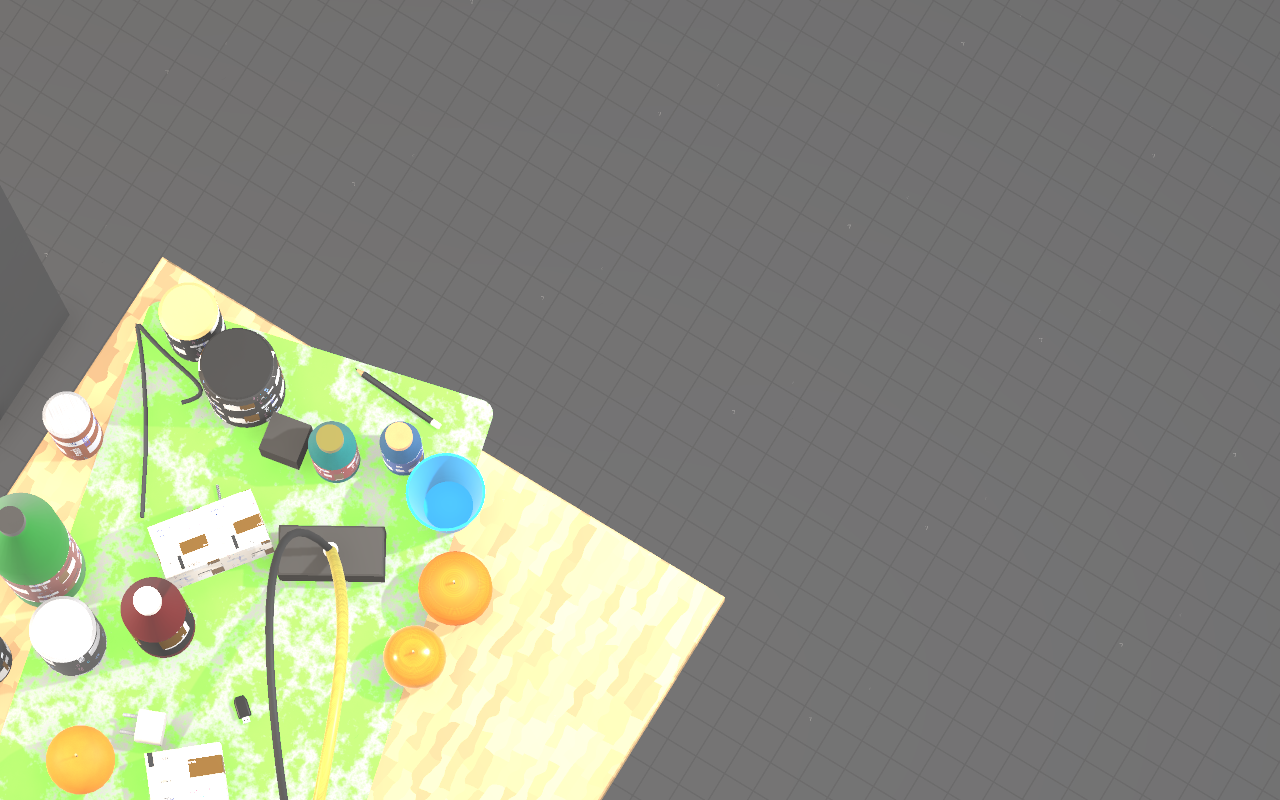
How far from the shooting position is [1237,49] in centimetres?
616.1

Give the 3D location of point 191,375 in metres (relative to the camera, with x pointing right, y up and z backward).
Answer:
(-0.507, 0.028, -5.091)

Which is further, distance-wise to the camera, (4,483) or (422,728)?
(4,483)

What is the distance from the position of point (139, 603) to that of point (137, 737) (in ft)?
0.675

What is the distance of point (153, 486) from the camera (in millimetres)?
5070

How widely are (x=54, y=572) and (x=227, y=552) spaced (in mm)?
202

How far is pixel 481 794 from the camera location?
5.001 metres

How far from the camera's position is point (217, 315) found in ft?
16.370

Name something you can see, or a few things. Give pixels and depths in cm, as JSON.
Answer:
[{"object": "pencil", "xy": [399, 399], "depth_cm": 508.4}, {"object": "cup", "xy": [445, 492], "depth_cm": 506.6}]

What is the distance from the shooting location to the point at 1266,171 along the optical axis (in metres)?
6.126

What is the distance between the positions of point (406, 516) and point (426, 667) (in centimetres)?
19.1

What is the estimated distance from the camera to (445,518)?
16.600 feet

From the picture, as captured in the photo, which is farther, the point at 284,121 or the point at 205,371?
the point at 284,121

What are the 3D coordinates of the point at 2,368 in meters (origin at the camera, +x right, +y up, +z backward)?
(-0.835, 0.041, -5.902)

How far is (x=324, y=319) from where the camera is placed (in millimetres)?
6078

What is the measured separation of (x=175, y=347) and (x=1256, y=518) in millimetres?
1676

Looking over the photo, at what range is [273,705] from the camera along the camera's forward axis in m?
4.664
